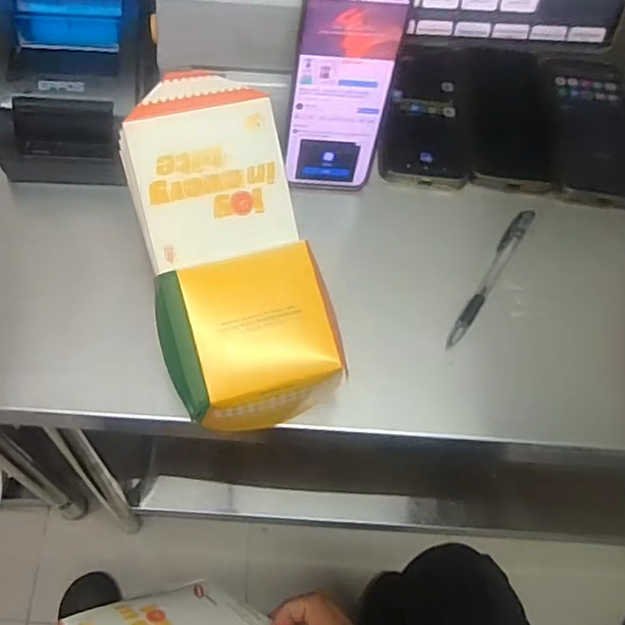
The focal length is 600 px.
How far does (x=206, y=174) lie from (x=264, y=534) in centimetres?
90.6

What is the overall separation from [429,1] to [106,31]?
322 millimetres

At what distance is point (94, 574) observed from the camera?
1027mm

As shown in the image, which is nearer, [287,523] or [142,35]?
[142,35]

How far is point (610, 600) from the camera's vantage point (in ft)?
3.899

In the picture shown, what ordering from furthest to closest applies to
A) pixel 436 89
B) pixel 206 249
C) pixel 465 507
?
pixel 465 507, pixel 436 89, pixel 206 249

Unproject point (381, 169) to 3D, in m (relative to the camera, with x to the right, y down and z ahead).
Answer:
(0.059, -0.128, 0.561)

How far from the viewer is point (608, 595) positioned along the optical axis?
1.189 m

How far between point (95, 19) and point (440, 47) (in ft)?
1.107

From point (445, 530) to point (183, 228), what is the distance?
86.6 cm

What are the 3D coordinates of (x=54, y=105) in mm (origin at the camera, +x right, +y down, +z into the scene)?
(-204, -163, 459)

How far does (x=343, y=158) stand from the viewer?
523 millimetres

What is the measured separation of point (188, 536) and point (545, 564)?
2.215 ft

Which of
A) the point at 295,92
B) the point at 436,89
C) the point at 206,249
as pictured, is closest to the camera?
the point at 206,249

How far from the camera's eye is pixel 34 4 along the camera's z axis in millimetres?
473

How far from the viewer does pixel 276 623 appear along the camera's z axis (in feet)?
1.633

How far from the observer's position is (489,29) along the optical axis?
0.649 metres

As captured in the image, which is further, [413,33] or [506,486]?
[506,486]

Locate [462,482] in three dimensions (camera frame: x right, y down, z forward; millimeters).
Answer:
(255, 298, 1071)

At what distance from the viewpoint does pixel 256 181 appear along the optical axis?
1.433ft

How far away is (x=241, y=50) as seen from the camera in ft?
1.527

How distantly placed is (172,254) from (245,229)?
5.7 cm

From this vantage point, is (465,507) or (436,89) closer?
(436,89)
